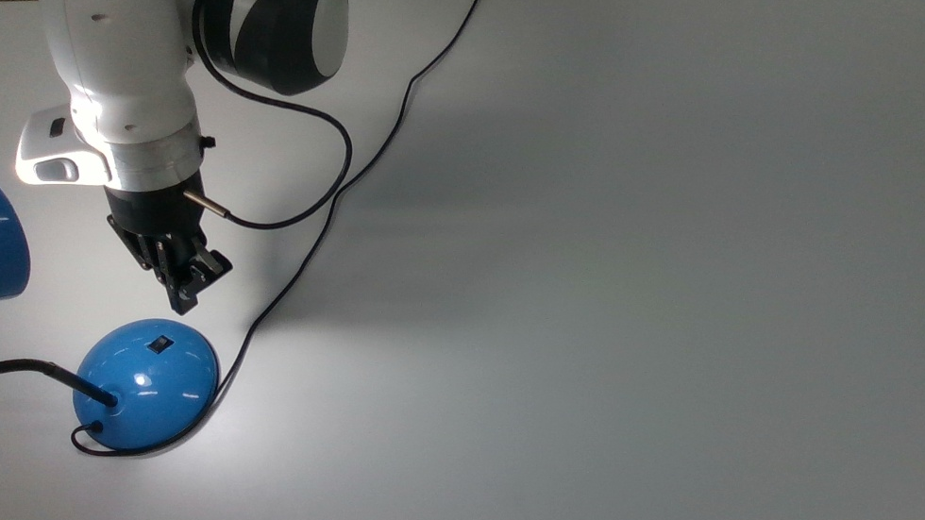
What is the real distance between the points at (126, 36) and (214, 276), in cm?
23.2
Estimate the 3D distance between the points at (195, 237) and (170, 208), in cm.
4.5
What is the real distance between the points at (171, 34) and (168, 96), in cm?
4.7
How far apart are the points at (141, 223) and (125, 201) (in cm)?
2.3
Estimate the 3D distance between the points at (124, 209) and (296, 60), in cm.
18.9
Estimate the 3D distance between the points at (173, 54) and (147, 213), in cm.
14.4
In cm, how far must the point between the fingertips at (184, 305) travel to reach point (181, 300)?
2.0
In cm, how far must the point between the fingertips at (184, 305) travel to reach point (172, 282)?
5.2
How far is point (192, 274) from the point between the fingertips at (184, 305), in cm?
5.5
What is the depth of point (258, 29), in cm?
61.2
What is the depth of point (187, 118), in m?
0.636
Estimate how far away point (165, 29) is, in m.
0.575
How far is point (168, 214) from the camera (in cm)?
67.9
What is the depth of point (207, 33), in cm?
62.2
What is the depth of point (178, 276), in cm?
75.9
